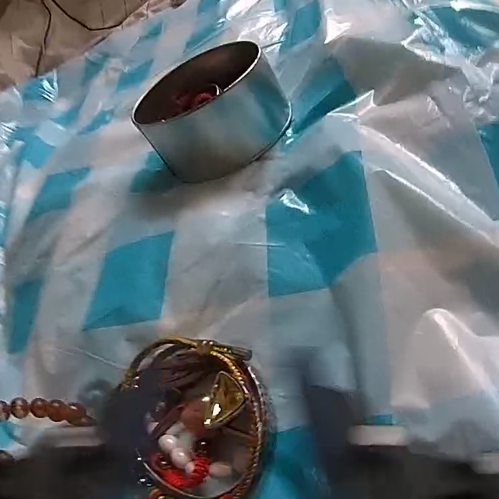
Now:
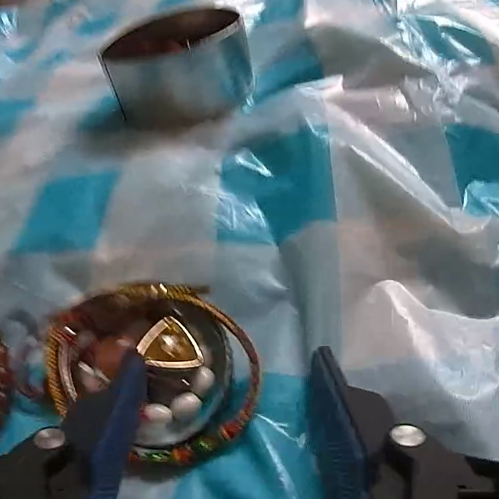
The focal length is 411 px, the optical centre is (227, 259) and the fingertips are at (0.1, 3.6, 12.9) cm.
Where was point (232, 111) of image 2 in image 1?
[273, 148]
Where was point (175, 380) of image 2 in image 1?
[237, 436]
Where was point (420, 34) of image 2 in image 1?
[439, 25]
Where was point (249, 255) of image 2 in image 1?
[303, 302]
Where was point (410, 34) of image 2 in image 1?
[429, 28]
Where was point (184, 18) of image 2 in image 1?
[210, 59]
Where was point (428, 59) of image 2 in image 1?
[451, 54]
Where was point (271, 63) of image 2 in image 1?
[303, 88]
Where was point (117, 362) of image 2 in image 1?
[181, 421]
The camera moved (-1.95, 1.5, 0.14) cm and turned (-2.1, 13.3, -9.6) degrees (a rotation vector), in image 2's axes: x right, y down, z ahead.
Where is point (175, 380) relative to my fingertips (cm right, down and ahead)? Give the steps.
In image 1: (237, 436)
Lens distortion: noticeable, but triangulation still works here
Corrected for the turn = (237, 436) rotated by (2.1, -13.3, 9.6) degrees = (112, 414)
Parallax in x = 112 - 175 = -63 px
Pixels from centre = 112 - 227 = -115 px
Depth = (focal length · move right - pixels from centre · move ahead) / parallax = (411 · (-1.95) - (-115) · 0.14) / (-63) = (-801.45 - (-16.1)) / (-63) = -785.35 / (-63) = 12.5 cm
Right of the camera ≈ -1.7 cm
Down from the camera ≈ 3.8 cm
Offset = (right, down, depth) - fingertips = (-1.7, 3.8, 12.5) - (0.1, 3.6, 12.9) = (-1.8, 0.2, -0.4) cm
Between the fingers? yes
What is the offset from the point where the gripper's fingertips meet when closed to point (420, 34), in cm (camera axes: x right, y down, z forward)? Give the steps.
In image 1: (439, 25)
Lens distortion: too large to triangulate
Depth by eye ≈ 20.1 cm
Right of the camera ≈ 11.7 cm
Down from the camera ≈ -13.7 cm
Offset = (right, down, depth) - fingertips = (11.7, -13.7, 20.1) - (0.1, 3.6, 12.9) = (11.6, -17.3, 7.2) cm
Between the fingers? no
